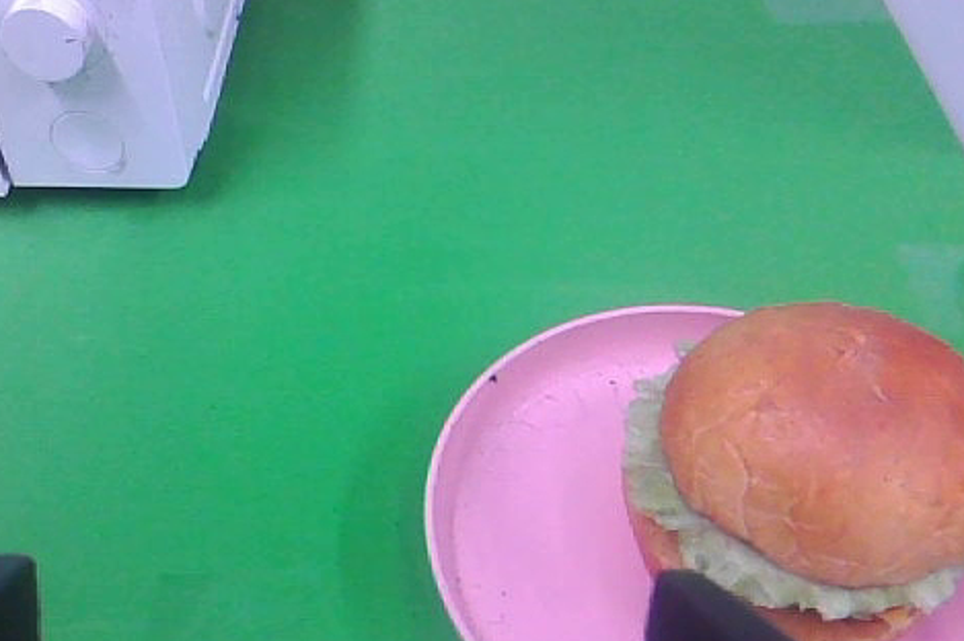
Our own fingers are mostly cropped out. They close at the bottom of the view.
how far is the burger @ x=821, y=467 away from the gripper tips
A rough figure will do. Around 0.23 m.
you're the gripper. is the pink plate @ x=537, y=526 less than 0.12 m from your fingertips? No.
